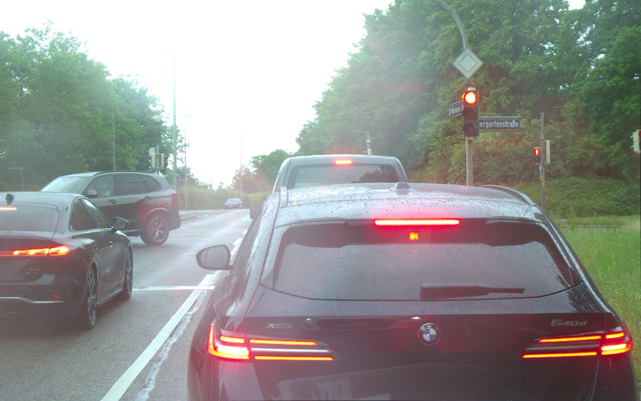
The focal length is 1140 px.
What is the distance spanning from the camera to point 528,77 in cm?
5795

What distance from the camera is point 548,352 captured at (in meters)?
4.17

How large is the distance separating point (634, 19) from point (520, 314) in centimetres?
4875

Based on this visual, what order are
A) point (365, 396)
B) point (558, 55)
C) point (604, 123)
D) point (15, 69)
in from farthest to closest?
1. point (15, 69)
2. point (558, 55)
3. point (604, 123)
4. point (365, 396)

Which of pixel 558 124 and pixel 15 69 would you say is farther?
pixel 15 69

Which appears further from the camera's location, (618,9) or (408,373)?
(618,9)

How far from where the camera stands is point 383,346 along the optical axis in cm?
417

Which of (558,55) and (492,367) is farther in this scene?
(558,55)

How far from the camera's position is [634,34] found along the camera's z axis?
47601 mm

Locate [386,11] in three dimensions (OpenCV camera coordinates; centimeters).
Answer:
(410, -1107, 6909)

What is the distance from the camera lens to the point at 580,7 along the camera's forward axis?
60675 millimetres

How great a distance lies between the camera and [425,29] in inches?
2740

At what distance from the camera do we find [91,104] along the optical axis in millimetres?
79790

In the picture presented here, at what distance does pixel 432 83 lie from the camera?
6671 cm

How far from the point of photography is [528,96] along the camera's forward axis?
58.5 metres

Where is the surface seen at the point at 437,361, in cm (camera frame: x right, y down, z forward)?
(43, 60, 418)

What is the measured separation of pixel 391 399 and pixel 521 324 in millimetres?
547

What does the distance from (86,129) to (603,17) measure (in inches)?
1559

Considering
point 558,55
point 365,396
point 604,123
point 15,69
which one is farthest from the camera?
point 15,69

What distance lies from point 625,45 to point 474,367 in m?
45.8

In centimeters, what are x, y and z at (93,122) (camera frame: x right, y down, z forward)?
(-1548, -506, 7878)

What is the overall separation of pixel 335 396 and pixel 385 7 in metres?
66.3

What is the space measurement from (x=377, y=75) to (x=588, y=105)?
20170mm
